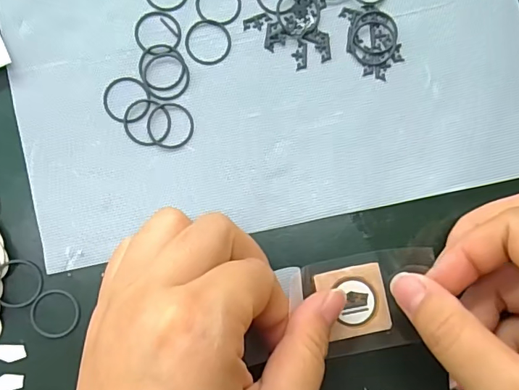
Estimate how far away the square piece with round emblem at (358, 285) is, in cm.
19.7
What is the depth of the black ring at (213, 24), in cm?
20.7
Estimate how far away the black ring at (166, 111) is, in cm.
20.4
